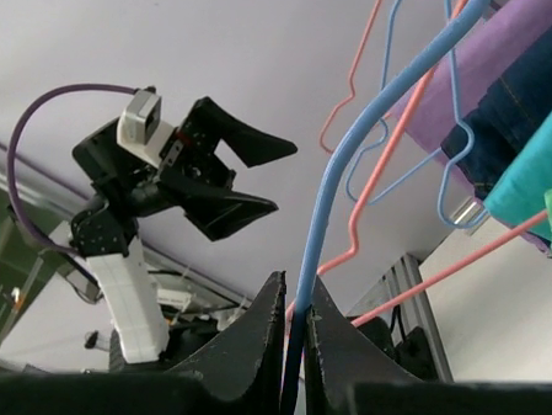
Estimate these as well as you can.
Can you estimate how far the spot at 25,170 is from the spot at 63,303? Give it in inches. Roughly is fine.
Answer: 91
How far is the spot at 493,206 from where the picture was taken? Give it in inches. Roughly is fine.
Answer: 14
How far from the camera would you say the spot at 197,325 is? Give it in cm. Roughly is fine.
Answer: 75
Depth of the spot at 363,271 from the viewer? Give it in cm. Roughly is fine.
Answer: 101
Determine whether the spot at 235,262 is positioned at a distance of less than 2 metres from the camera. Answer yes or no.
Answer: yes
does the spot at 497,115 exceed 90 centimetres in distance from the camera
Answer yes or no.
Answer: no
